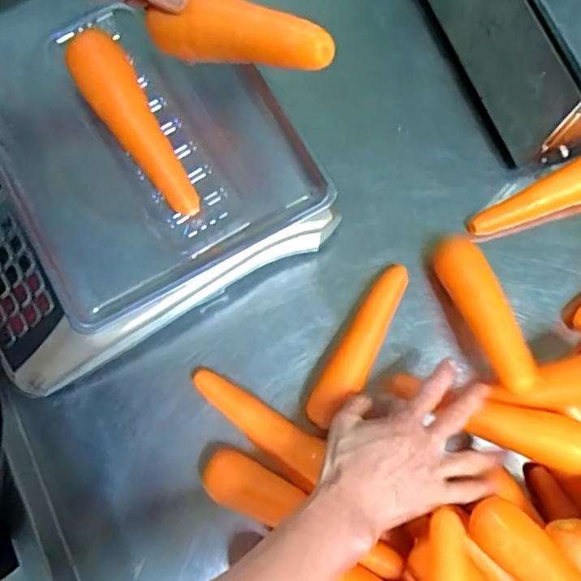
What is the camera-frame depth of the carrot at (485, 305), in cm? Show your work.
Edges: (445, 238), (533, 387)
Actual size across the line of sight ~ 15.9 cm
Size in pixels = sqrt((533 - 445)**2 + (387 - 238)**2) = 173 px
Focal length ~ 570 px
Depth = focal length * actual size / size in pixels = 570 * 15.9 / 173 = 52.4 cm
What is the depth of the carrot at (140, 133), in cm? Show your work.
Edges: (79, 32), (185, 216)
Actual size across the line of sight ~ 17.1 cm
Size in pixels = sqrt((185 - 79)**2 + (216 - 32)**2) = 212 px
Depth = focal length * actual size / size in pixels = 570 * 17.1 / 212 = 46.0 cm
